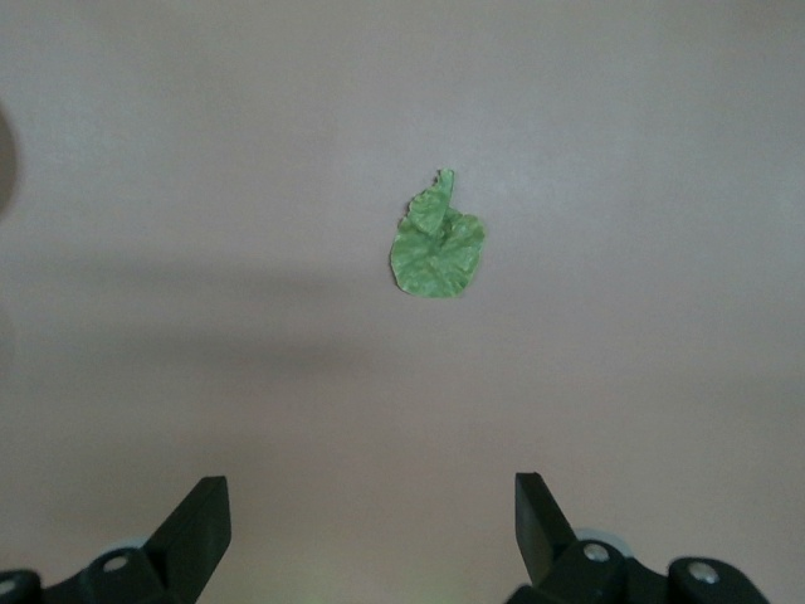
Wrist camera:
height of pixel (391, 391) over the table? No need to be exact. Its height is 0 inches.
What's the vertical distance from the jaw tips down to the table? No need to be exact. I'd estimate 16 inches.
